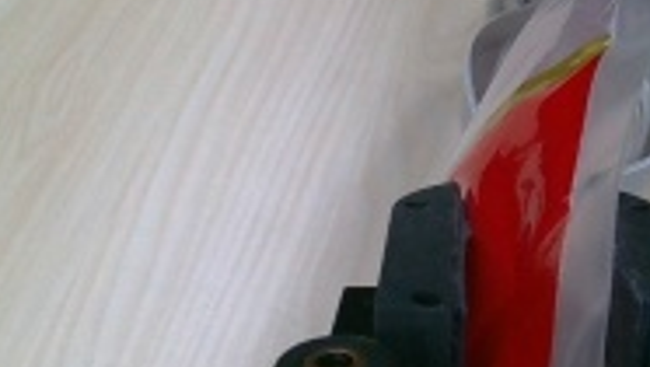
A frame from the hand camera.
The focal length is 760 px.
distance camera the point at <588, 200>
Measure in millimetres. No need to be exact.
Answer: 88
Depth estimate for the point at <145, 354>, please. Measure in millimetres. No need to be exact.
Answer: 363
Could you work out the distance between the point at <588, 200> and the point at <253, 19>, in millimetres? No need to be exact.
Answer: 354
